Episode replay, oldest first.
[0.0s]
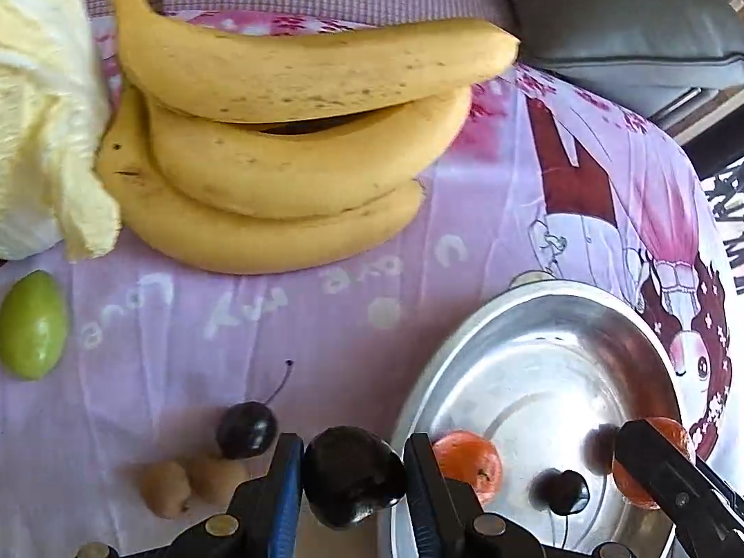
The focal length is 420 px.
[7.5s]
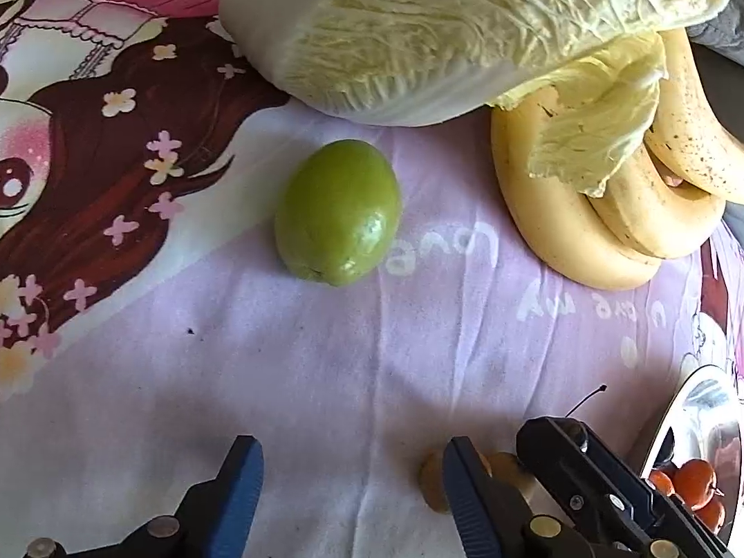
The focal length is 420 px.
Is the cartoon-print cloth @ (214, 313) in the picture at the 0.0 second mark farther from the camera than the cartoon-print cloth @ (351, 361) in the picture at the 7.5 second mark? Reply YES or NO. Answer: YES
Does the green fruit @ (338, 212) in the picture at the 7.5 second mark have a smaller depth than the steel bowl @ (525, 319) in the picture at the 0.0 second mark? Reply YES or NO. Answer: YES
